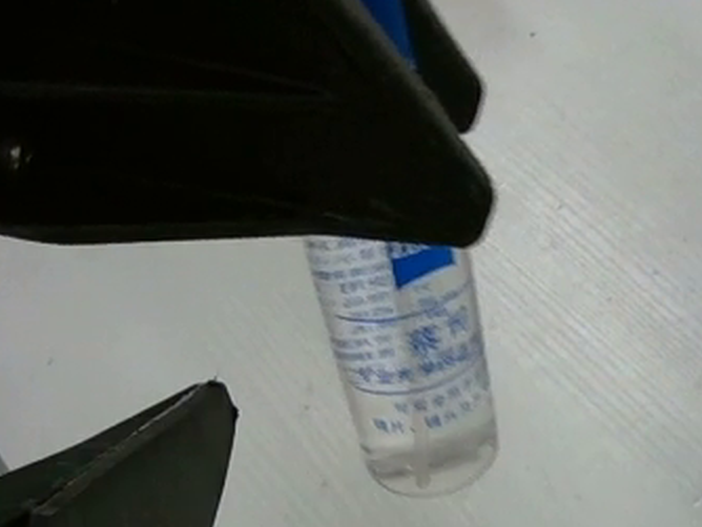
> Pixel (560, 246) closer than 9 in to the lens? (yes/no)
no
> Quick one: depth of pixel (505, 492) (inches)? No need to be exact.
Around 13 in.
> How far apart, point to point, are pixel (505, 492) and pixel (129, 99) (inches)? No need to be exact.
The distance is about 10 in.
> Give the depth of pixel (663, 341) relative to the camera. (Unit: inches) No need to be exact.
Around 13 in.
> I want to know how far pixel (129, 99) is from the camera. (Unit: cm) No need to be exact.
Somewhere near 12 cm.
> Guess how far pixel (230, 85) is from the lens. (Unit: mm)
That's 121 mm.
